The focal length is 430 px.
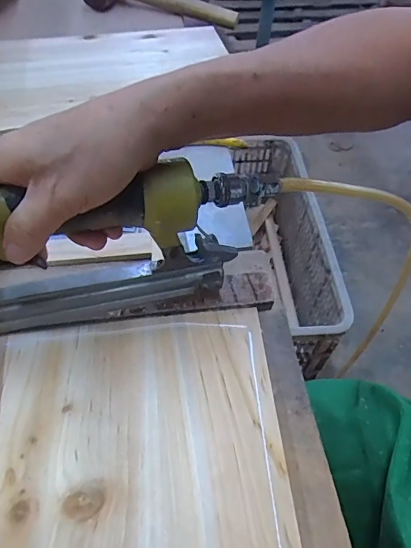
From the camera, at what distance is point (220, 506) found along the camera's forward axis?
0.293 m

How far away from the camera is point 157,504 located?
294 millimetres

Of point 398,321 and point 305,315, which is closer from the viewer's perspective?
point 305,315

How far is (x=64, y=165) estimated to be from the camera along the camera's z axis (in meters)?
0.229

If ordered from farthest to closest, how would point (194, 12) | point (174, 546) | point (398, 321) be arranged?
point (398, 321)
point (194, 12)
point (174, 546)

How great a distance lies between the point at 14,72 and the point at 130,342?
0.431 m

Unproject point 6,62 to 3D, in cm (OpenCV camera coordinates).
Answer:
(-27.5, -29.2, 58.3)

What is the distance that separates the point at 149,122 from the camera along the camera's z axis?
0.231 metres

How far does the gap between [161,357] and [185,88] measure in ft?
0.700

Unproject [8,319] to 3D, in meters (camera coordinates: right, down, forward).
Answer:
(-0.149, 0.034, 0.328)

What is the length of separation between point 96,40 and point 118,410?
0.555 m

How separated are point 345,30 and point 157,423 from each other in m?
0.296

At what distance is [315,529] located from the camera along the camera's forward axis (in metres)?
0.297

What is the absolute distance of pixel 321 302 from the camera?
0.954m

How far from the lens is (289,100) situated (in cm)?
25.5

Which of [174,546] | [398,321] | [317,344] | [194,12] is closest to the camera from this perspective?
[174,546]

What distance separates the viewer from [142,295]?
1.164 feet

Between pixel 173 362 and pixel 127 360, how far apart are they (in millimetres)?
38

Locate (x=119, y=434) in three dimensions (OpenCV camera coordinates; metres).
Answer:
(-0.063, 0.117, 0.319)

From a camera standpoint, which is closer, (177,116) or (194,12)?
(177,116)

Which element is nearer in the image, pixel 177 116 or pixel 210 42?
pixel 177 116

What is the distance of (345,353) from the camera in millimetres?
1144

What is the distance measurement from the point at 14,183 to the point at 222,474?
0.234 metres
